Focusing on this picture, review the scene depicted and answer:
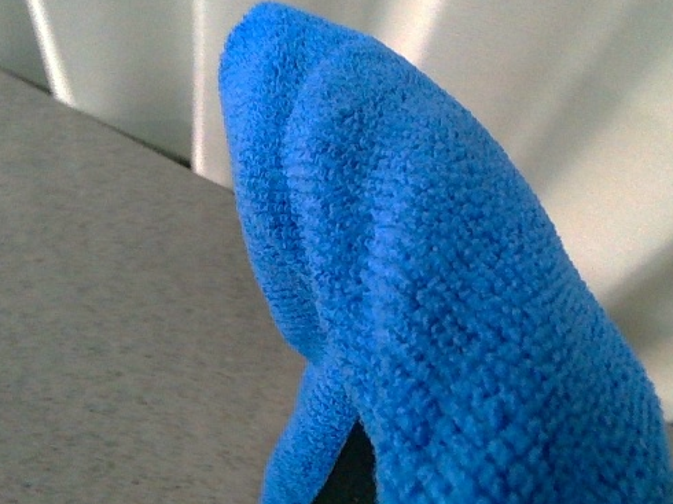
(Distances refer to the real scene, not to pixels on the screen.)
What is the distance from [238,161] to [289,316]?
29mm

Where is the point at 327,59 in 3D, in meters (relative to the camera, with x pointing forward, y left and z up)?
(0.091, 0.001, 0.032)

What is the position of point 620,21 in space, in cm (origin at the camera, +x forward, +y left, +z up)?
(29.1, -15.7, 12.8)

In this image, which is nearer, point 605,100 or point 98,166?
point 605,100

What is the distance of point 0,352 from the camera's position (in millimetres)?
412

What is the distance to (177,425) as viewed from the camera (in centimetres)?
40.7

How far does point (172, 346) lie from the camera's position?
43.9cm

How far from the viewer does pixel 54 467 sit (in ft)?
1.239

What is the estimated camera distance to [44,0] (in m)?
0.452

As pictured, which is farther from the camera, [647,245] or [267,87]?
[647,245]

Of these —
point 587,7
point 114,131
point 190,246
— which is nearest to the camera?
point 587,7

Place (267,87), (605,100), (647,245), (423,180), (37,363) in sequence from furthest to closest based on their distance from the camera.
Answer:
1. (37,363)
2. (647,245)
3. (605,100)
4. (267,87)
5. (423,180)

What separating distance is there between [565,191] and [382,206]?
34.2 centimetres

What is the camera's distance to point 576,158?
14.01 inches

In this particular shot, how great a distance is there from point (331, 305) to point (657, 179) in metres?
0.324

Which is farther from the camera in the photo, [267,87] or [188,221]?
[188,221]

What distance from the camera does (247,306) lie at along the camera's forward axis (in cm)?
47.1

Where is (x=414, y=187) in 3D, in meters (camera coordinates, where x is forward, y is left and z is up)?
(0.072, -0.010, 0.009)

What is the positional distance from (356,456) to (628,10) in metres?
0.311

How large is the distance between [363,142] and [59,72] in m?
0.543

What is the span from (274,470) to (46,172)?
0.481 meters

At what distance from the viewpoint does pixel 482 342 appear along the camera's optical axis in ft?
0.206

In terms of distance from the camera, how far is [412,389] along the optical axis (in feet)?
0.204
